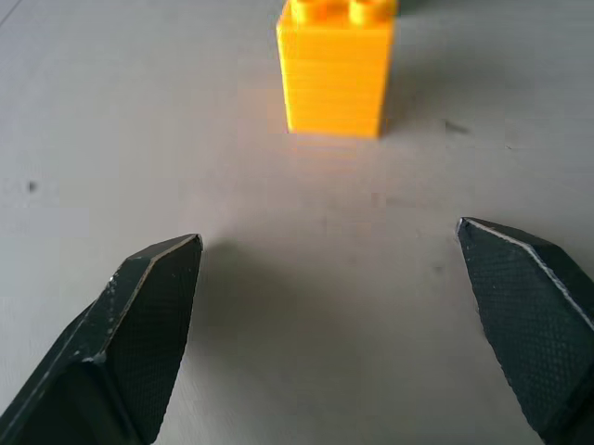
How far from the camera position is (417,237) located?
0.103 meters

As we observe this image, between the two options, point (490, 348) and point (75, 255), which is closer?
point (490, 348)

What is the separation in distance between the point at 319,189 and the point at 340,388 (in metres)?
0.056

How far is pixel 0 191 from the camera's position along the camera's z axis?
0.120 metres

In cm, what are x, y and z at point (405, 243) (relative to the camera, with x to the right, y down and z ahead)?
(3.0, 0.5, 10.2)

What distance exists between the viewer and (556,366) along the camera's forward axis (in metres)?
0.062

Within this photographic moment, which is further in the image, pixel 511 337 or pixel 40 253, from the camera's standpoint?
pixel 40 253

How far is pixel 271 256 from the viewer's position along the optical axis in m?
0.103

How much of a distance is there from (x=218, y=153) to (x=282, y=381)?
0.074m

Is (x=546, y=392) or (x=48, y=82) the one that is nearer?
(x=546, y=392)

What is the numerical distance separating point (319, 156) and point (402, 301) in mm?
52

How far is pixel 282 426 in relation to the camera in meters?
0.081

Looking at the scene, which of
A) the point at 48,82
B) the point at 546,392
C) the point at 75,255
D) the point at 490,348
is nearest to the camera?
the point at 546,392

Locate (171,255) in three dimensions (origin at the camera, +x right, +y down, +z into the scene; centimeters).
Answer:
(-2.7, 0.7, 7.8)

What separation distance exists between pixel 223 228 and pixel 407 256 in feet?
0.174

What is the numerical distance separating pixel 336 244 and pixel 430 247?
0.026m

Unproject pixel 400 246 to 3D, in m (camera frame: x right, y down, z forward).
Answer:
(0.029, 0.006, 0.102)

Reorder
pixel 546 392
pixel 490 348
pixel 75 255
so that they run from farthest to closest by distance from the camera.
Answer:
pixel 75 255 → pixel 490 348 → pixel 546 392

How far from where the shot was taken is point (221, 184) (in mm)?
116

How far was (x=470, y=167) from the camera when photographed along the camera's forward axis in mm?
112

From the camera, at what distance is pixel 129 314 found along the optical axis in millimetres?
62

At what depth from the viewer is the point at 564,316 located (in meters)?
0.061

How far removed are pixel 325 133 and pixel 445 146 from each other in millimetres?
38
